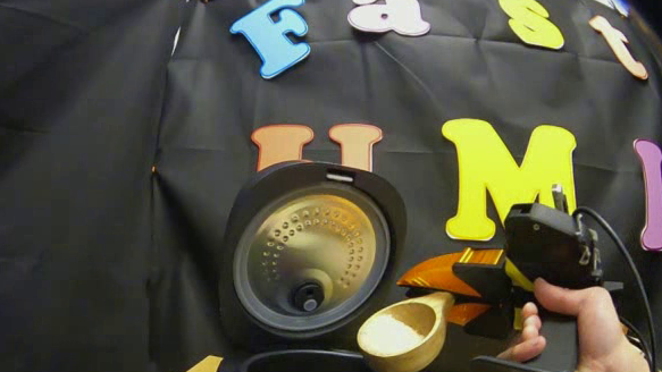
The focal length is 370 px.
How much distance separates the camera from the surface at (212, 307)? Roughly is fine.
80 centimetres
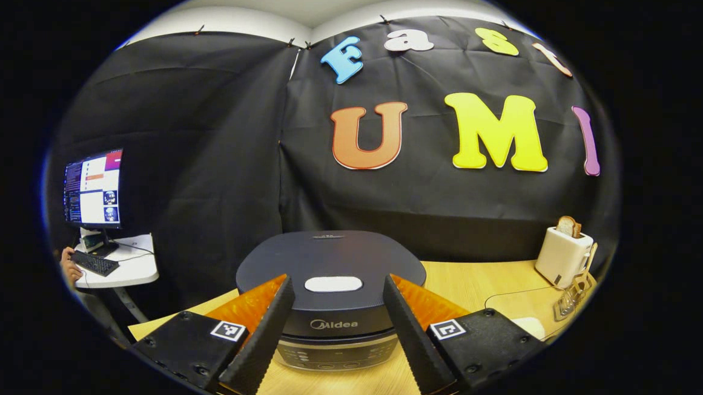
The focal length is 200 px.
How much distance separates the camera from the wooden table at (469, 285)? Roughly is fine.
37 centimetres
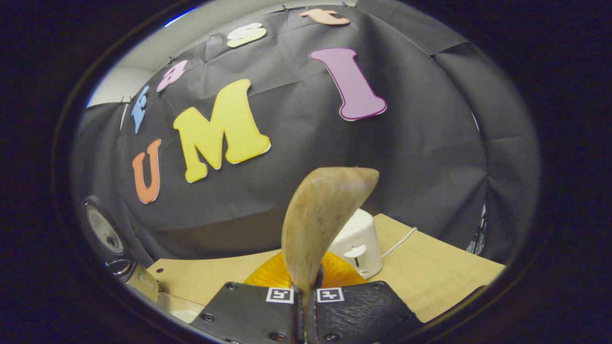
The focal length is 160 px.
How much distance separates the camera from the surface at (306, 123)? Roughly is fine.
43 centimetres
